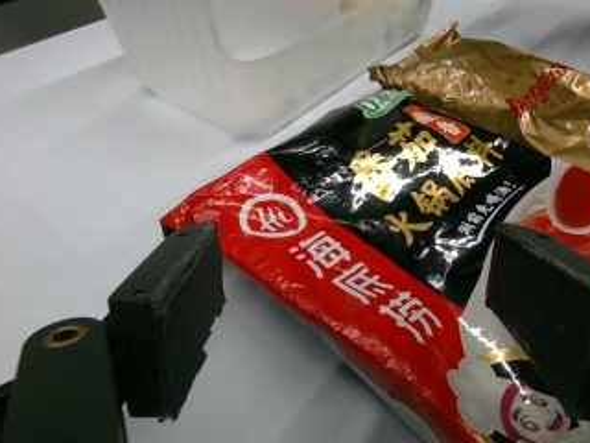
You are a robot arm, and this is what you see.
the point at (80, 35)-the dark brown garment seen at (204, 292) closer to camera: not in the image
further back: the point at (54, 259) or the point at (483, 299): the point at (54, 259)
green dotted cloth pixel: green dotted cloth not visible
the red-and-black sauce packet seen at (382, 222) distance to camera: 16.4 centimetres
